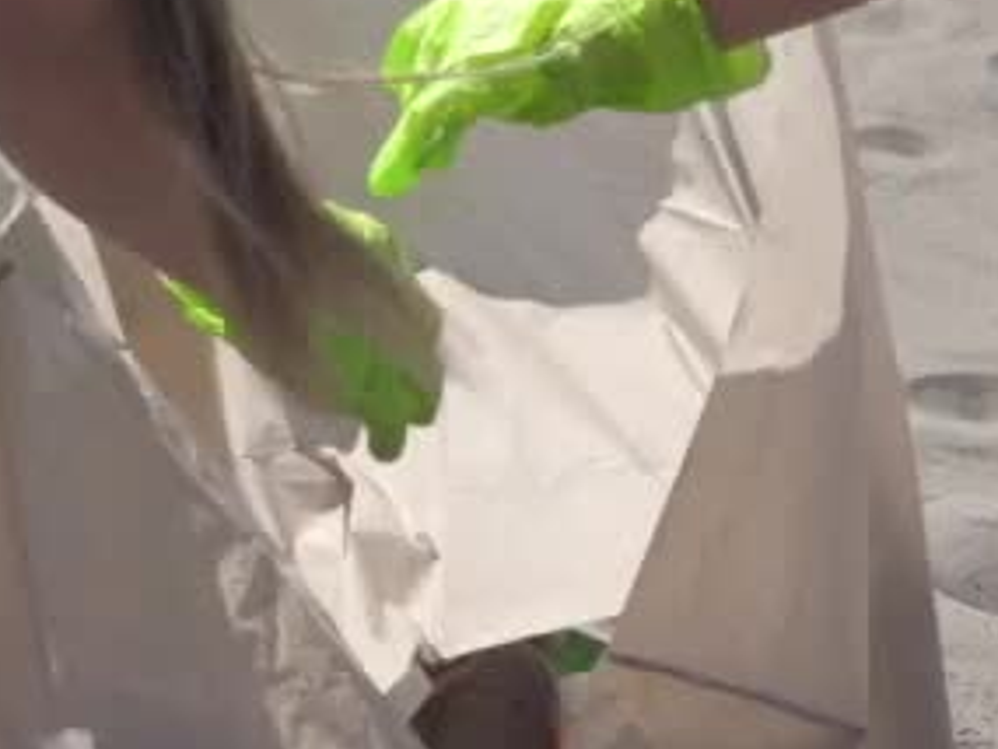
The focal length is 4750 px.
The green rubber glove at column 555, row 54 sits 8.6 feet from the camera.
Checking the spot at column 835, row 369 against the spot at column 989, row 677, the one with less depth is the spot at column 835, row 369.
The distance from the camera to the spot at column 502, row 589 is 9.9 feet.
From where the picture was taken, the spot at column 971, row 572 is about 11.2 feet away.
